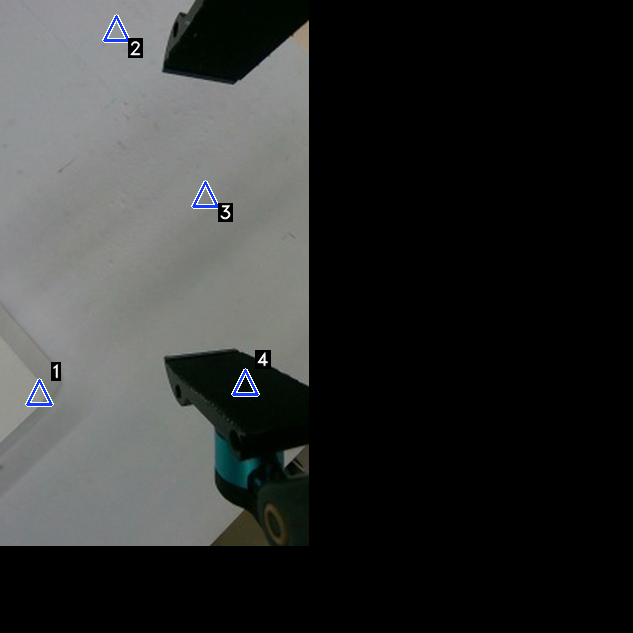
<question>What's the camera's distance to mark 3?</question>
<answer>Approx. 9 in</answer>
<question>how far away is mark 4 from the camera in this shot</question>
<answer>Approx. 3 in</answer>
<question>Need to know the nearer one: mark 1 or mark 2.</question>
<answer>Mark 1</answer>
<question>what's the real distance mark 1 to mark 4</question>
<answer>Approx. 6 in</answer>
